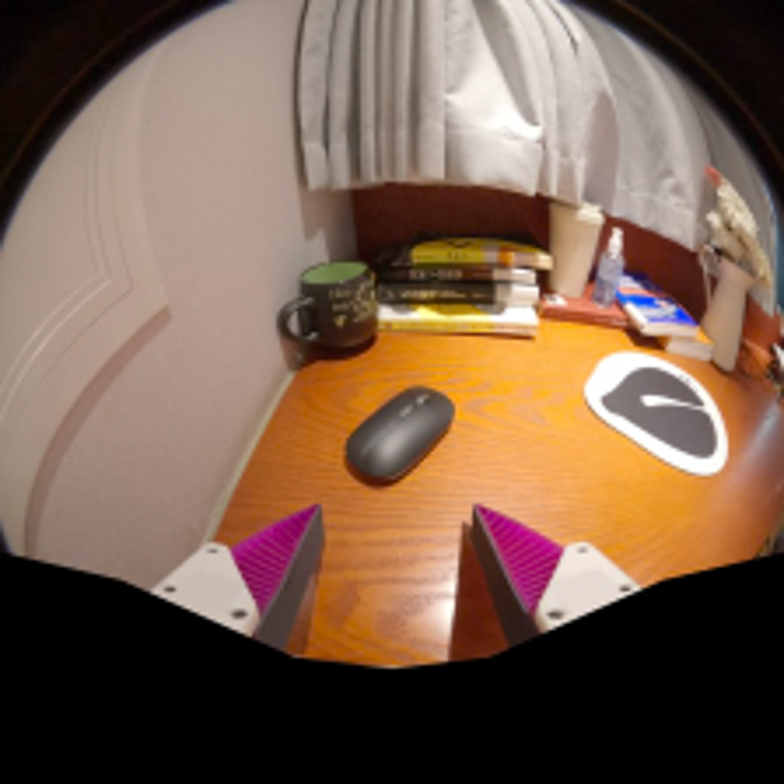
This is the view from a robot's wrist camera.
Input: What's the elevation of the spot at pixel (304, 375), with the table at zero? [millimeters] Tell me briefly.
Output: Its height is 0 mm.
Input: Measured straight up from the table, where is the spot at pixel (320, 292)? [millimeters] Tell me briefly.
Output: Its height is 90 mm.
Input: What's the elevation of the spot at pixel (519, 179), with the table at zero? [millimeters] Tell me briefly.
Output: Its height is 207 mm.
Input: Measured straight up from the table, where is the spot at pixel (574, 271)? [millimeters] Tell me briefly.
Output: Its height is 72 mm.
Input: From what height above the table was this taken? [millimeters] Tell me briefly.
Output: It's 212 mm up.
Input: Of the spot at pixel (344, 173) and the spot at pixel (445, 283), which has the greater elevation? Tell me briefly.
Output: It's the spot at pixel (344, 173).
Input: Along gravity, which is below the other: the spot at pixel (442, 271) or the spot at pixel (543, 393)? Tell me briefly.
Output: The spot at pixel (543, 393) is lower.
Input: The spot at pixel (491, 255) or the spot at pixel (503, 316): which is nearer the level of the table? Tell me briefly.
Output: The spot at pixel (503, 316) is lower.
